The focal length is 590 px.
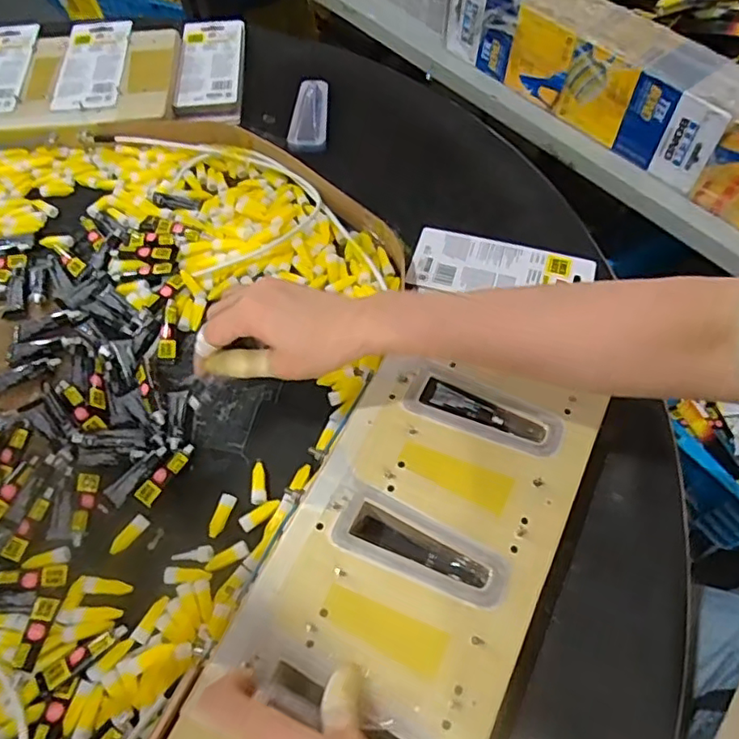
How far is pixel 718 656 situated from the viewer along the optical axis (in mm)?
440

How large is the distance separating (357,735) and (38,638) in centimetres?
23.2

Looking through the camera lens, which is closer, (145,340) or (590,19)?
(145,340)

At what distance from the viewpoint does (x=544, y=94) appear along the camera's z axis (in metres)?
0.655

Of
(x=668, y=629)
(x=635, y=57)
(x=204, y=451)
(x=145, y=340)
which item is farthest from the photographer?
(x=635, y=57)

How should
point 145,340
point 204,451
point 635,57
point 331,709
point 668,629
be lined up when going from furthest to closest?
point 635,57
point 145,340
point 204,451
point 668,629
point 331,709

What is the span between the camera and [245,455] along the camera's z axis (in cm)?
46.5

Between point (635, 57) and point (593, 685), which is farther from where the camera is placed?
point (635, 57)

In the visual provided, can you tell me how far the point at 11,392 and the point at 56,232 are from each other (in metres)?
0.188

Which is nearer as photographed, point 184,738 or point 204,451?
point 184,738

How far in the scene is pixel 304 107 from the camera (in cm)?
64.6

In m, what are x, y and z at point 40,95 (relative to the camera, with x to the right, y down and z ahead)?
(-0.365, -0.304, 0.656)

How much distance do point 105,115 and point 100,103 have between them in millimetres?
21

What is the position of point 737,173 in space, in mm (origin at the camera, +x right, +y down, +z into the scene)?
(334, -178, 538)

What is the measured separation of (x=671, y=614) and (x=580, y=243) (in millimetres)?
337

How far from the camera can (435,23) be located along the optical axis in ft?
2.397

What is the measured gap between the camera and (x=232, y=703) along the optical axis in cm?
29.6

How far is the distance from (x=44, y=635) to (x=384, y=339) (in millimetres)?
298

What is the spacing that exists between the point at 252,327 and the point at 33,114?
0.457 meters

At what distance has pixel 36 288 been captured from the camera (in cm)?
54.3

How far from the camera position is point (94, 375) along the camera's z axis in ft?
1.589

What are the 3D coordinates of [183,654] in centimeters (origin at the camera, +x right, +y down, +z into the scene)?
(-12.0, 18.4, 38.3)

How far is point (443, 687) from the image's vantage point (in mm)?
345
